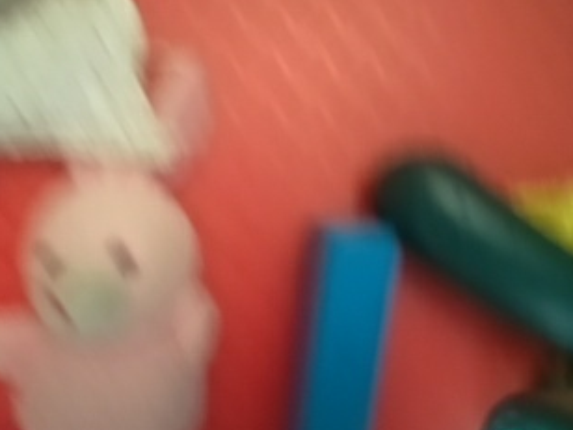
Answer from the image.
How far is the spot at pixel (358, 25) away from the spot at pixel (227, 47) (inches)? Tell me briefly. That's roughly 1.3 inches.
How far is the spot at pixel (439, 146) away from the spot at pixel (190, 19) (inches)? Tell me briefly. That's roughly 2.7 inches.
How far is the spot at pixel (92, 233) away from the spot at pixel (371, 136) (inches)? Tell me briefly. That's roughly 2.9 inches.
Quick one: depth of the spot at pixel (41, 146) (inches)? Tell me briefly. Its depth is about 5.6 inches.
What's the z-distance of the spot at pixel (227, 47) from the camera (inches)? Tell me briefly. It's about 6.1 inches away.
Say the depth of the spot at pixel (190, 19). Use inches. Tell me briefly. 6.0 inches or so.
Identify whichever of the spot at pixel (358, 25) and the spot at pixel (92, 233) lies farther from the camera. Tell me briefly. The farther one is the spot at pixel (358, 25).
How far does the spot at pixel (371, 136) lie from the point of view of this shot (inches)? Tell me briefly. Maybe 6.2 inches.
